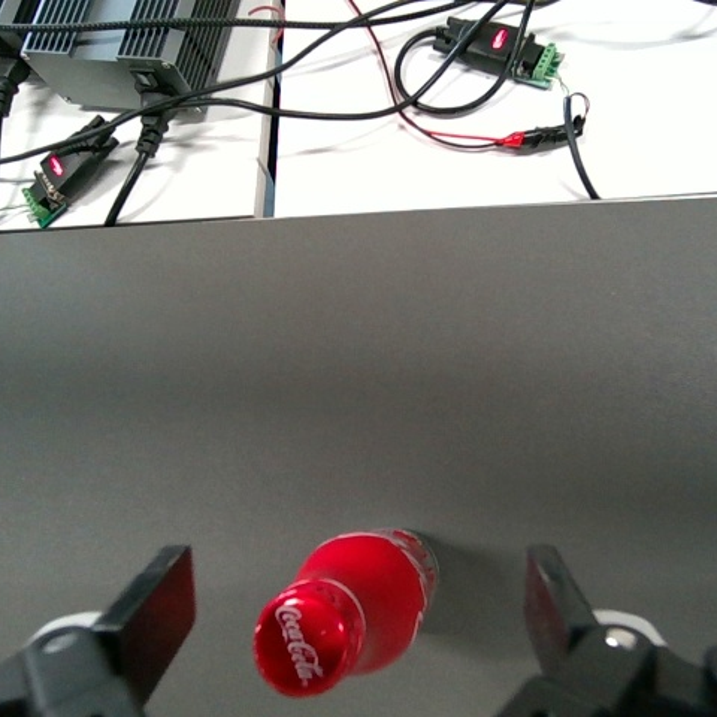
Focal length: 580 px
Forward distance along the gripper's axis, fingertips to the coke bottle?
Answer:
~0.016 m
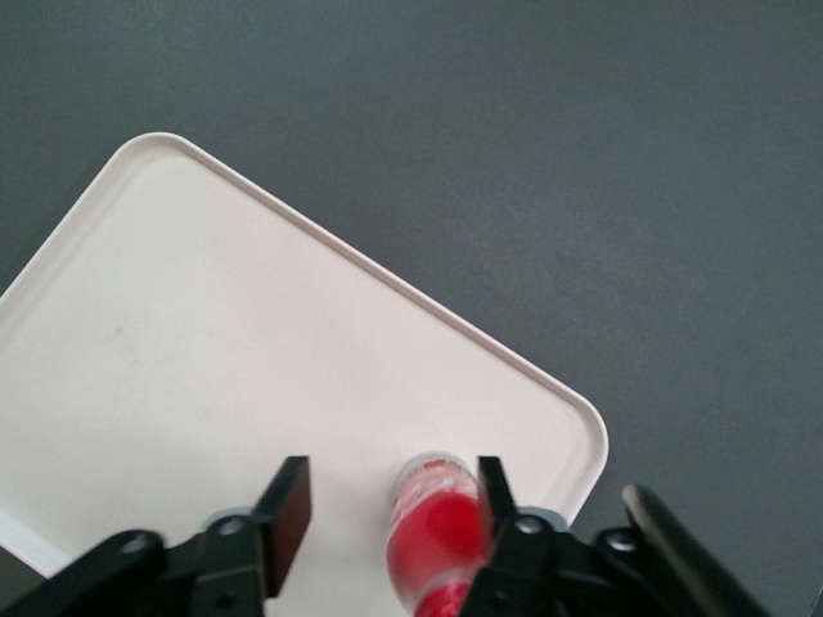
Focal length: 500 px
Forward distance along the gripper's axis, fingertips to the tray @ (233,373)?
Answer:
~0.148 m
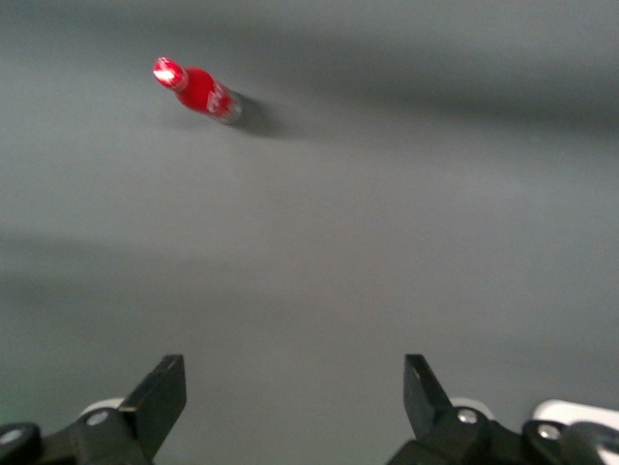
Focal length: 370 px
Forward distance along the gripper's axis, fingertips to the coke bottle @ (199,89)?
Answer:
~0.328 m
